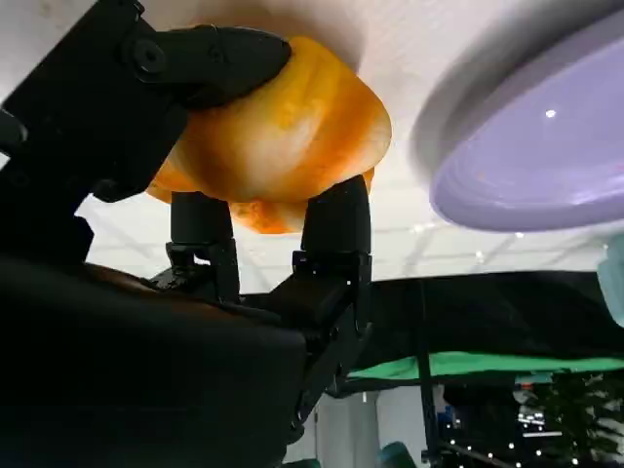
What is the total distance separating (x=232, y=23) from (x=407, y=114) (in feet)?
0.302

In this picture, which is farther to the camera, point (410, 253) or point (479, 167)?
point (410, 253)

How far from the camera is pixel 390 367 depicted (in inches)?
31.76

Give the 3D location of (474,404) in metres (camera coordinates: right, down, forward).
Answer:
(1.330, 1.366, 3.110)

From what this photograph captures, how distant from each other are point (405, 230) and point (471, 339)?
22.43 inches

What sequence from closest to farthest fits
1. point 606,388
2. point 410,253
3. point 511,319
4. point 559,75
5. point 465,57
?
point 559,75
point 465,57
point 410,253
point 511,319
point 606,388

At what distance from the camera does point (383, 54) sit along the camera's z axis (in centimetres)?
15.1

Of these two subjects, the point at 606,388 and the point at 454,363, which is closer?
the point at 454,363

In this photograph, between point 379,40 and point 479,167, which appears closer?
point 379,40

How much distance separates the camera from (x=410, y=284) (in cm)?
84.7

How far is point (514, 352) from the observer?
78.7 centimetres

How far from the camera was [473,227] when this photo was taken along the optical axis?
0.255 meters

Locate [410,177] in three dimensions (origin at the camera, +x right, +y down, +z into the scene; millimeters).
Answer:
(64, -39, 246)

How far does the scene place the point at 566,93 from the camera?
172 millimetres

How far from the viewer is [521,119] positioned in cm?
18.7

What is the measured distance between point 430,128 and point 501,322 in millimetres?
735

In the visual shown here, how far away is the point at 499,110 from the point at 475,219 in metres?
0.126

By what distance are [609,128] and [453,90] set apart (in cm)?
9.6

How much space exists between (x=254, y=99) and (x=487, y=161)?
6.80 inches

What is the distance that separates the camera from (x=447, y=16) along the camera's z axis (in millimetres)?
135

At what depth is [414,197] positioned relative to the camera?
0.273 meters

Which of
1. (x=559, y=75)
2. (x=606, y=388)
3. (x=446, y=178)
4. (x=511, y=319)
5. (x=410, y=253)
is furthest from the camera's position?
(x=606, y=388)

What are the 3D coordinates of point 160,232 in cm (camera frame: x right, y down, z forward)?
(-13.0, -0.5, 32.7)
